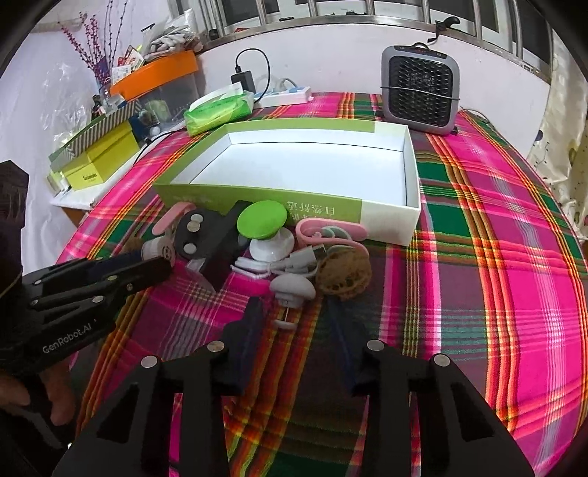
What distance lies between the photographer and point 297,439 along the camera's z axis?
0.269ft

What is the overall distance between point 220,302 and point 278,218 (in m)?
0.07

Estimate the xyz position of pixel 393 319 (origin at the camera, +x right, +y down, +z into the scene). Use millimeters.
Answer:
(59, 43, 117)

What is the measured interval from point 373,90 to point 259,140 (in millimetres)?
386

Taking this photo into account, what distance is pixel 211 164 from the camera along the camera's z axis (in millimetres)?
269

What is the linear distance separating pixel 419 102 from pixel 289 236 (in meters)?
0.27

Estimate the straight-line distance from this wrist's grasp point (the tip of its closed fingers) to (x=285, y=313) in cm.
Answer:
0.7

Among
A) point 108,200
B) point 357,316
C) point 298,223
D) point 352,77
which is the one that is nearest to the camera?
point 357,316

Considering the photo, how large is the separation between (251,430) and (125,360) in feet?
0.35

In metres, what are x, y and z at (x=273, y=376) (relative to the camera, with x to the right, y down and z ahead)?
(-0.010, 0.070, 0.107)

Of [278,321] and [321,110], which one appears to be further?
[321,110]

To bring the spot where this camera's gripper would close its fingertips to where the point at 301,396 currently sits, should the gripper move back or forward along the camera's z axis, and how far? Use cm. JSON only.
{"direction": "back", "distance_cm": 3.1}

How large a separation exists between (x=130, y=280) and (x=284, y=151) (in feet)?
0.71

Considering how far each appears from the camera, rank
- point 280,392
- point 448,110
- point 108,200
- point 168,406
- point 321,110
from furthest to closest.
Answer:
point 321,110 → point 108,200 → point 448,110 → point 280,392 → point 168,406

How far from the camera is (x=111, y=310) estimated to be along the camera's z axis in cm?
8.6

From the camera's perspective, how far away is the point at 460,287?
0.12 metres

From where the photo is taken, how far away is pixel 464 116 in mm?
333

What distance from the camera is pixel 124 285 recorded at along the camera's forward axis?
0.361 ft

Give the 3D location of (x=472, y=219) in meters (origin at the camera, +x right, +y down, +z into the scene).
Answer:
(0.157, -0.023, 0.150)

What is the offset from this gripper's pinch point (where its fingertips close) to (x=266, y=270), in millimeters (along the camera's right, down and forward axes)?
(-17, -21, 15)

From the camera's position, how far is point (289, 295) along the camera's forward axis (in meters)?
0.12

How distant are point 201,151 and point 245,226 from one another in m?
0.18

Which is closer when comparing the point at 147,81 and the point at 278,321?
the point at 278,321

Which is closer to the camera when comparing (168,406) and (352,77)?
(168,406)

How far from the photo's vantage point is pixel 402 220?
0.13 meters

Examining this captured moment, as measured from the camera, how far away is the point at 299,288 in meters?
0.12

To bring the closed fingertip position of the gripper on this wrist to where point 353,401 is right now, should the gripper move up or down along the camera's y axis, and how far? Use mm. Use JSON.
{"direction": "down", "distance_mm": 42}
